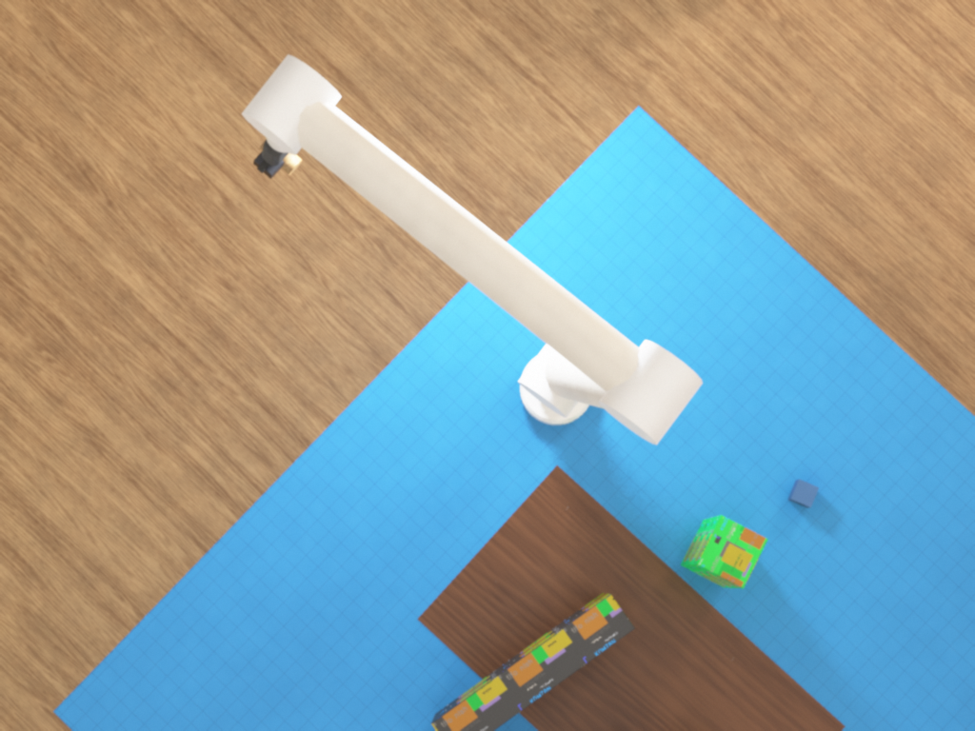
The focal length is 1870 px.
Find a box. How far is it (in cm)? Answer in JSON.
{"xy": [724, 552], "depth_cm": 241.6}
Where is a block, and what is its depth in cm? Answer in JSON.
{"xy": [803, 493], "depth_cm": 260.2}
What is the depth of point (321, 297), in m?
3.46
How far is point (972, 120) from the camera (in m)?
3.50
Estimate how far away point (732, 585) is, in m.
2.47
